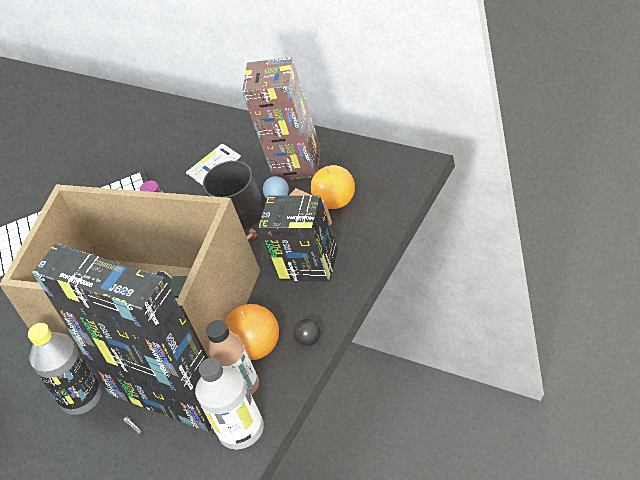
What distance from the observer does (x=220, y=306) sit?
5.816 feet

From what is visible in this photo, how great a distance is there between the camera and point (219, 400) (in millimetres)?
1608

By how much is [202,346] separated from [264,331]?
0.091 m

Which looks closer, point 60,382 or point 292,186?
point 60,382

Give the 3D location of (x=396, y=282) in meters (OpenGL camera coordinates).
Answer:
(0.167, -0.093, -2.634)

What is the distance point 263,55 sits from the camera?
225.3cm

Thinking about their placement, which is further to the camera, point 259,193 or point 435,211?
point 435,211

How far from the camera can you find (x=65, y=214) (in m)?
1.891

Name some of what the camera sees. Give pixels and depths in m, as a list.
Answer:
- card [212, 160]: 2.089 m

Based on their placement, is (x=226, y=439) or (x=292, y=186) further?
(x=292, y=186)

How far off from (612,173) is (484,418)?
2.601 feet

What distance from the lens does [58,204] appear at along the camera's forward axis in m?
1.871

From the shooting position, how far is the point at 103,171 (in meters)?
2.135

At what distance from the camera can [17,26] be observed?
259.5 centimetres

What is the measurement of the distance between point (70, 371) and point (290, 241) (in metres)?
0.370

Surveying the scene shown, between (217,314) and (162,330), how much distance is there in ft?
0.710

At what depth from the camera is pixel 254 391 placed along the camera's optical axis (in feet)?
5.727

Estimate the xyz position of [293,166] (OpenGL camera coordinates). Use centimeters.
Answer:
(-4.4, 12.1, -199.1)
